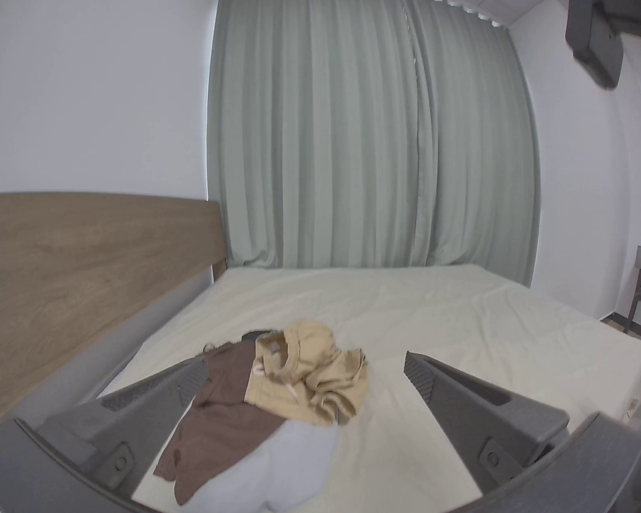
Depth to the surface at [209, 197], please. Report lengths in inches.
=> 51 in, roughly.
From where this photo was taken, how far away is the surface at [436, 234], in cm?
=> Around 154 cm.
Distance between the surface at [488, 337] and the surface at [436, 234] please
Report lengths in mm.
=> Estimated: 1084 mm.
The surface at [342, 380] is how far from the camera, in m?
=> Close to 0.39 m.
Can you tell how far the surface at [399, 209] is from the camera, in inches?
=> The depth is 58 in.
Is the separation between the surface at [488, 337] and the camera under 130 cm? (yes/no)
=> Yes.
